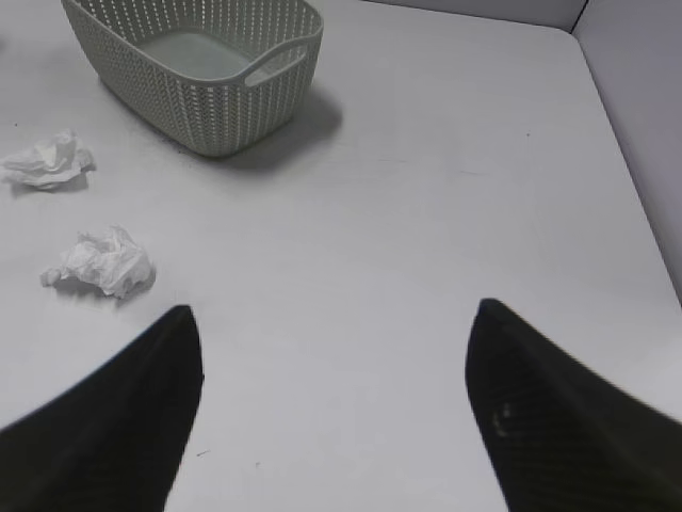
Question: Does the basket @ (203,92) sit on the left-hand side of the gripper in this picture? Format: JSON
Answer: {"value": true}

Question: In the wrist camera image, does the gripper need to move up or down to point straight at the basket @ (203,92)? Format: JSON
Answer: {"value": "up"}

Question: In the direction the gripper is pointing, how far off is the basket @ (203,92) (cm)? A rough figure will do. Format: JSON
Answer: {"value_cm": 28}

